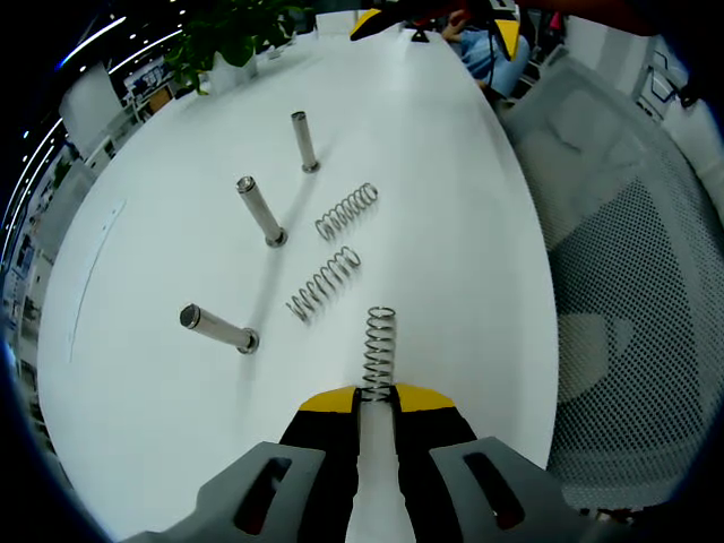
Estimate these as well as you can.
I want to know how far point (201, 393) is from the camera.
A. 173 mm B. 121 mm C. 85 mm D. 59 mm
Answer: B
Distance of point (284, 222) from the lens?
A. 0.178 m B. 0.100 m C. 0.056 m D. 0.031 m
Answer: A
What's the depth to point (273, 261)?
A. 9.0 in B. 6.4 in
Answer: B
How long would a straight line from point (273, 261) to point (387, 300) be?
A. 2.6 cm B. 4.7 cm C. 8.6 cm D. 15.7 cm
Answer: C
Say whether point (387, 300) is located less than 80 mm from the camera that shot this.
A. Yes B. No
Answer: B
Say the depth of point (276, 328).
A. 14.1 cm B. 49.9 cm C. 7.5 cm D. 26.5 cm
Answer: A
